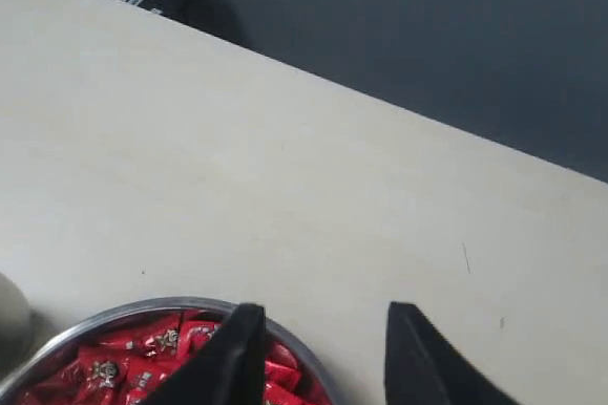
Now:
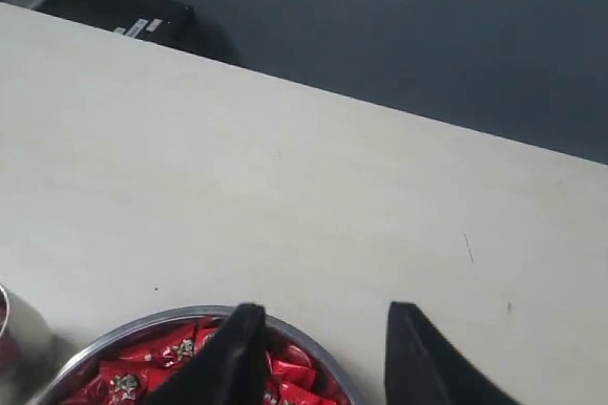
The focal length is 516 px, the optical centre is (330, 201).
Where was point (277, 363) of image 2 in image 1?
[265, 363]
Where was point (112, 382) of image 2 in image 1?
[91, 368]
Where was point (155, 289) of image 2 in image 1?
[142, 272]
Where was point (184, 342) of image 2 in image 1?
[168, 332]
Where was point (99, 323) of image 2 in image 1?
[81, 304]
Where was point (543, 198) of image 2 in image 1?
[544, 214]
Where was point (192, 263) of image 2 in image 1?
[182, 250]
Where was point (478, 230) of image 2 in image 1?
[476, 240]
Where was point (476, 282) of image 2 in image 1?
[469, 294]
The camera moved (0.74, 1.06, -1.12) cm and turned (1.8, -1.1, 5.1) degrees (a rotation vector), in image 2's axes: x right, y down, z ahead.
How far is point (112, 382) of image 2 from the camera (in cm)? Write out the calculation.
Match in image 1: (91, 368)
Lens distortion: small
Without the rotation = (91, 368) rotated by (-1.8, 1.1, -5.1) degrees = (117, 405)
Shift in y = 405 - 382 = 23 px
Pixels from centre = 405 - 201 = 204 px
Depth = (focal length · move down - pixels from centre · move ahead) / shift = (516 · 1.06 - 204 · (-1.12)) / 23 = (546.96 - (-228.48)) / 23 = 775.44 / 23 = 33.7 cm
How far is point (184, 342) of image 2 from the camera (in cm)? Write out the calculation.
Match in image 1: (168, 332)
Lens distortion: small
Without the rotation = (168, 332) rotated by (-1.8, 1.1, -5.1) degrees = (190, 362)
Shift in y = 362 - 342 = 20 px
Pixels from centre = 362 - 201 = 161 px
Depth = (focal length · move down - pixels from centre · move ahead) / shift = (516 · 1.06 - 161 · (-1.12)) / 20 = (546.96 - (-180.32)) / 20 = 727.28 / 20 = 36.4 cm
